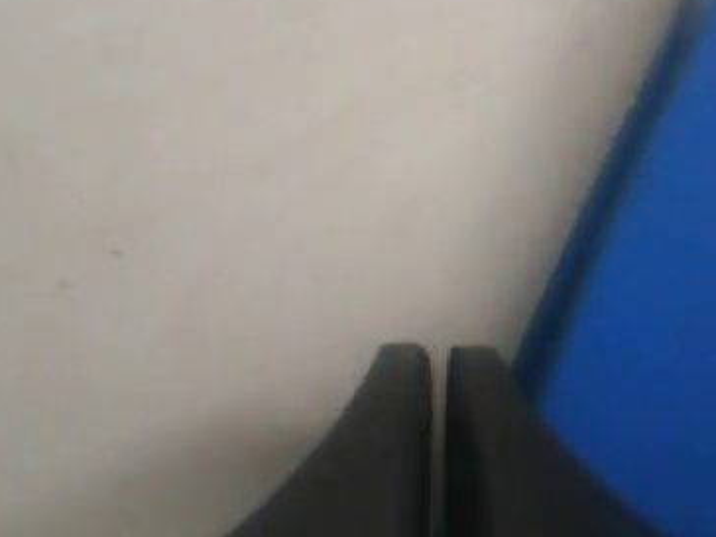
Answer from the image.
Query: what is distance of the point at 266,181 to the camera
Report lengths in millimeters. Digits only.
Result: 125
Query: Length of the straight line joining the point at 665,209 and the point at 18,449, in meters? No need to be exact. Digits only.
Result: 0.10
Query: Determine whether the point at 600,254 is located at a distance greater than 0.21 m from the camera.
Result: No
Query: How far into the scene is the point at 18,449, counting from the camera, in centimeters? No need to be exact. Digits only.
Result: 11
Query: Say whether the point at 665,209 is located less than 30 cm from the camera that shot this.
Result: Yes
